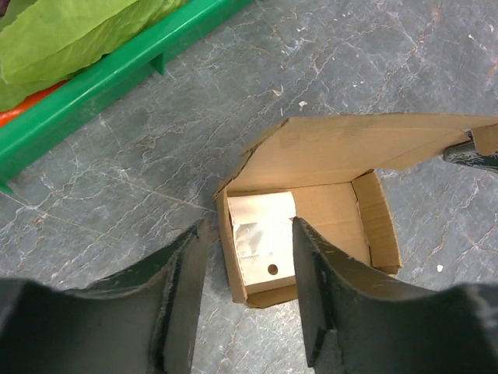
Operator: Horizontally, relative to the plain brown cardboard paper box seen at (322, 159), is the green tray seen at (28, 136) left or right in the picture?
Robot: left
Operator: Does moving the gripper forward 8 centimetres result in the fingertips stopping short of the plain brown cardboard paper box seen at (322, 159)?
Robot: no
